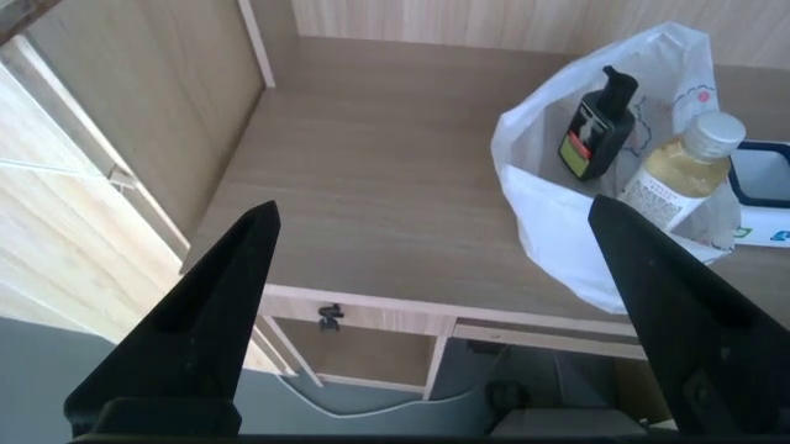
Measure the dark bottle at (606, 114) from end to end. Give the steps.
Real span ≈ 13.0 cm
Edge pixels: (576, 175), (626, 76)
Span in pixels = √((626 − 576)² + (175 − 76)²) = 111 px
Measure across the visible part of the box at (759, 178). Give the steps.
Real span ≈ 12.1 cm
Edge pixels: (759, 142), (759, 244)
Span in pixels = 244 − 142 = 102 px
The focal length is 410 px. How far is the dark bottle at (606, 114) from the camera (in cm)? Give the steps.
Distance = focal length × real span / span in pixels = 410 × 13.0 / 111 = 48.0 cm
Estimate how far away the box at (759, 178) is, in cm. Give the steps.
Distance = focal length × real span / span in pixels = 410 × 12.1 / 102 = 48.6 cm
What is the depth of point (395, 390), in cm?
106.4
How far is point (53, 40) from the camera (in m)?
0.313
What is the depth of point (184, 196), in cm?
49.9
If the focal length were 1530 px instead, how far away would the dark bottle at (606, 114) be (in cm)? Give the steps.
Distance = focal length × real span / span in pixels = 1530 × 13.0 / 111 = 179.2 cm
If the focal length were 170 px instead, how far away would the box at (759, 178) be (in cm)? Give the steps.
Distance = focal length × real span / span in pixels = 170 × 12.1 / 102 = 20.2 cm
